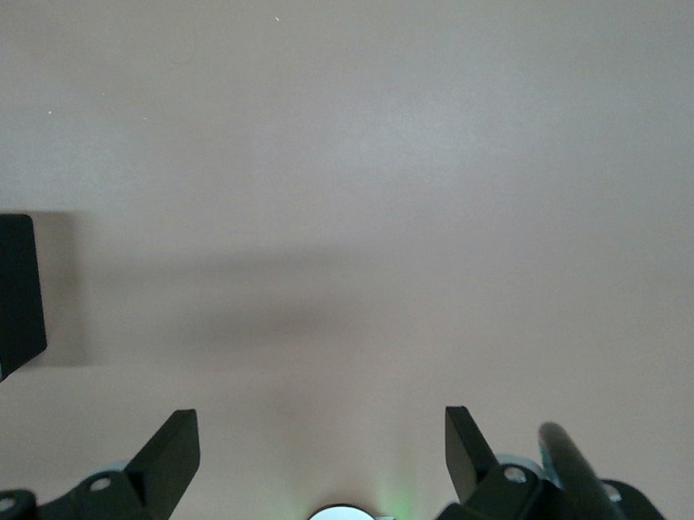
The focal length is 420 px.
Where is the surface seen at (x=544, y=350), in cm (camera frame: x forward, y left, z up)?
(67.2, -31.4, -14.3)

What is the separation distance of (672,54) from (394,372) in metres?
0.618

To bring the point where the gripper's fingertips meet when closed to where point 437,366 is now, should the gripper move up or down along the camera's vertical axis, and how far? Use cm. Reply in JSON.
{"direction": "down", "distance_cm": 11.1}

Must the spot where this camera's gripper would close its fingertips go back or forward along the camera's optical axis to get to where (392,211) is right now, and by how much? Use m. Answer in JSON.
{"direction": "forward", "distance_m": 0.473}

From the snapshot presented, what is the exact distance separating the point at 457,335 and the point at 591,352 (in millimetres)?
220

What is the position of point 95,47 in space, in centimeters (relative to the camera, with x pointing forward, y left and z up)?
(60.0, 36.7, 31.0)

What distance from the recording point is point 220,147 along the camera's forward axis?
24.54 inches

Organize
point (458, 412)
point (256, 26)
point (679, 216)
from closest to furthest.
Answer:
point (458, 412), point (256, 26), point (679, 216)

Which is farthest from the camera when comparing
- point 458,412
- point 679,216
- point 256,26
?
point 679,216

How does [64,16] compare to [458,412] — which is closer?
[458,412]

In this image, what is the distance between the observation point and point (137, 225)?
64.6 cm

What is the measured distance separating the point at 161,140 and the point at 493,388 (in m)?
0.651

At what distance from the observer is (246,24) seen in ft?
1.943

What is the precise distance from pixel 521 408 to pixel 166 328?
0.596 m

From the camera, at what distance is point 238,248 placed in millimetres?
650

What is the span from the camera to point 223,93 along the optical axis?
0.609 metres

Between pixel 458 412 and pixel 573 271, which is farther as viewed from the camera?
pixel 573 271

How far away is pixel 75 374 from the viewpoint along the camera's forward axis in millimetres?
693

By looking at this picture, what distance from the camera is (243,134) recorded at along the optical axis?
61.9 cm

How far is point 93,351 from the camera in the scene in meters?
0.685

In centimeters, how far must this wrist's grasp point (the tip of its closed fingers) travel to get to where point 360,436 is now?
59.1

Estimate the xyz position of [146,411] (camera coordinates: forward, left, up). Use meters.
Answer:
(0.703, 0.342, -0.252)

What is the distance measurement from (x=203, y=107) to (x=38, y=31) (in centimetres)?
25.4

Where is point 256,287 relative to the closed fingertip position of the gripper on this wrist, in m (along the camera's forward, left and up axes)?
(0.498, 0.136, 0.019)

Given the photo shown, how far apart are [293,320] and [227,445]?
25.5cm

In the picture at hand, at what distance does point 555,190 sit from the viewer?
24.69 inches

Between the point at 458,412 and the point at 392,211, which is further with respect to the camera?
the point at 392,211
